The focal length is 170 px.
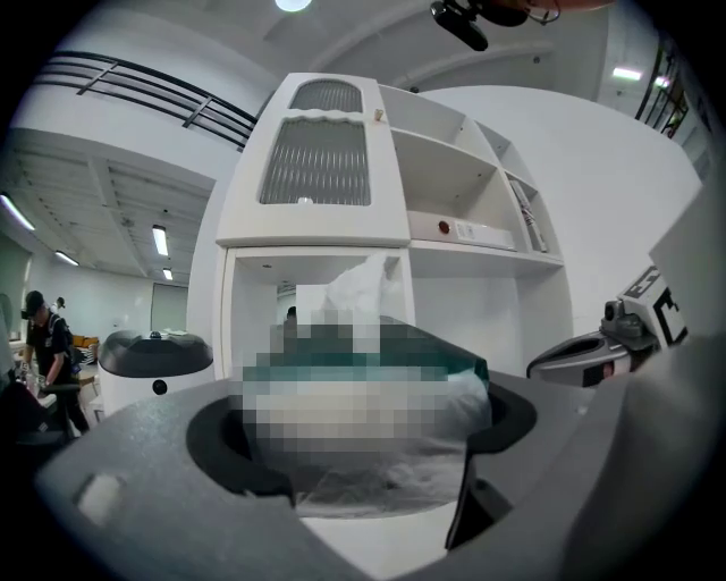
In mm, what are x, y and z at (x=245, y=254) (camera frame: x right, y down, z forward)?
(-176, -49, 220)

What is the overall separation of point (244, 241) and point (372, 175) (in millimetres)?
233

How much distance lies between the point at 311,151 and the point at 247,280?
0.863ft

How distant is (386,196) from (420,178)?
1.114 feet

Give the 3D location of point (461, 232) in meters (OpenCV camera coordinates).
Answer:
(0.190, -0.111, 0.306)

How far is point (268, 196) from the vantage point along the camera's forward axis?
0.232 metres

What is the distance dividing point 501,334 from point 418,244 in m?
0.731

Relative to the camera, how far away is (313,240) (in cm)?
23.5

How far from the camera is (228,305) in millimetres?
202

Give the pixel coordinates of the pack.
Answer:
(444,361)

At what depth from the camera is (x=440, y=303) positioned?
0.880 m

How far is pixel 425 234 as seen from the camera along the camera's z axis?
285 mm

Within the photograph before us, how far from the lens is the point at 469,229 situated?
31.2 cm

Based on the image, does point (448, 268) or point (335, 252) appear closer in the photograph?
point (335, 252)

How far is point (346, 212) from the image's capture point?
0.245 m

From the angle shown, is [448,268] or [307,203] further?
[448,268]

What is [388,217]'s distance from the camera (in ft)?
0.844

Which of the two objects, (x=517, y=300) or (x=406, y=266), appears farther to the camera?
(x=517, y=300)
